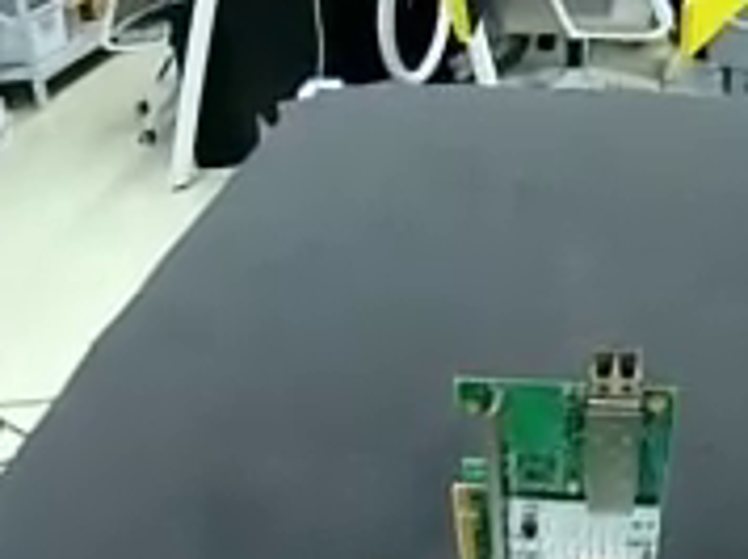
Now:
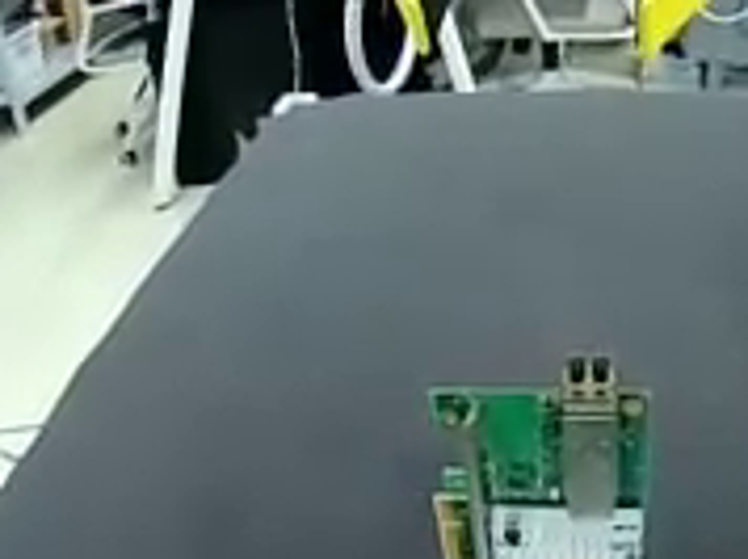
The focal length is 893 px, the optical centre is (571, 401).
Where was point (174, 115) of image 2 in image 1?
[196, 97]
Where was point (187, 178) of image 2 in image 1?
[206, 160]
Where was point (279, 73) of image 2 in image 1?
[302, 60]
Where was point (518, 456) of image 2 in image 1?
[539, 448]
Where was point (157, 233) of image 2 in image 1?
[175, 213]
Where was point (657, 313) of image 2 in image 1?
[677, 313]
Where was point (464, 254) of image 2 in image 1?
[486, 246]
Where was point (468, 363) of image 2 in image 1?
[493, 353]
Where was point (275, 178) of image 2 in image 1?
[297, 163]
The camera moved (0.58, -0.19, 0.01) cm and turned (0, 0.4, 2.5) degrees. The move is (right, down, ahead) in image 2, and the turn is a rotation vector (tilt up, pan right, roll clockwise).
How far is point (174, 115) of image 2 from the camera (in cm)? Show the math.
Same point in image 1: (196, 97)
Lens distortion: too large to triangulate
Estimated depth ≈ 238.0 cm
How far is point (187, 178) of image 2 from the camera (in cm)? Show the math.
Same point in image 1: (206, 160)
Lens distortion: too large to triangulate
Estimated depth ≈ 255.6 cm
